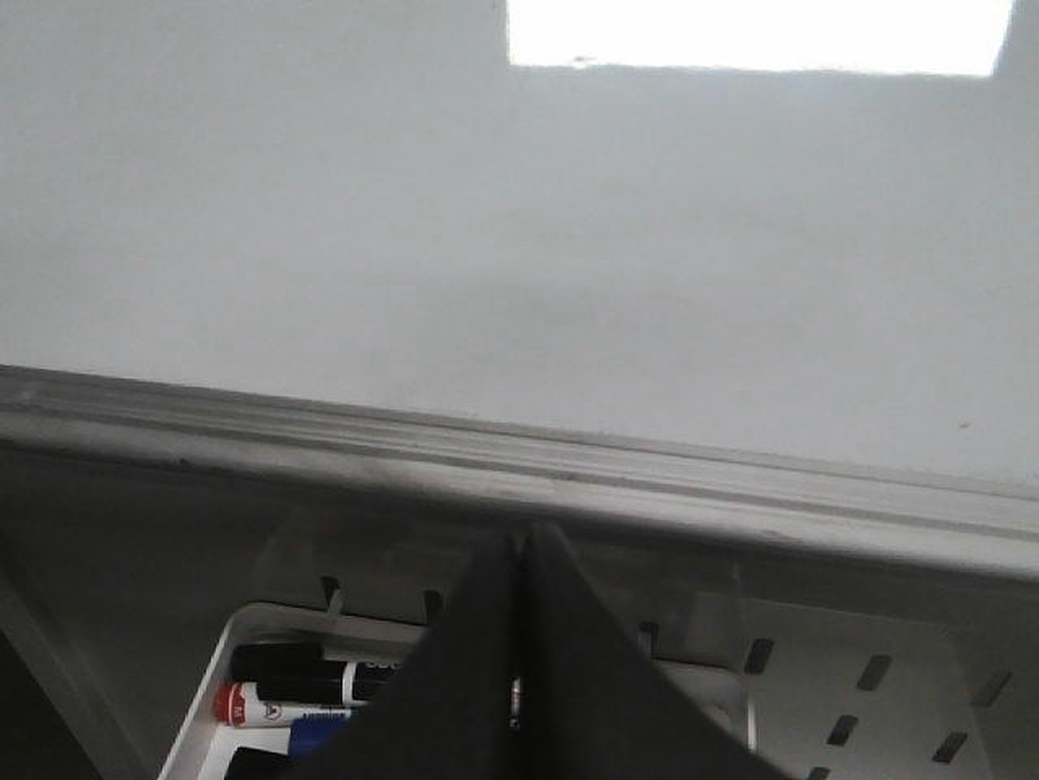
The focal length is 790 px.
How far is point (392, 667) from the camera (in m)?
0.310
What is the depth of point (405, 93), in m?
0.209
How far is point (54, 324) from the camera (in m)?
0.220
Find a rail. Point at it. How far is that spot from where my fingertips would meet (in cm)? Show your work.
Where the fingertips would meet: pixel (530, 589), depth ≈ 11.7 cm
Rail: pixel (520, 470), depth ≈ 20.4 cm
Ahead = object depth - fingertip depth = 20.4 - 11.7 = 8.7 cm
Right of the fingertips ≈ -0.2 cm
Down from the fingertips ≈ -0.7 cm
Total distance = sqrt(ahead^2 + right^2 + down^2) = sqrt(8.7^2 + (-0.2)^2 + (-0.7)^2) = 8.7 cm
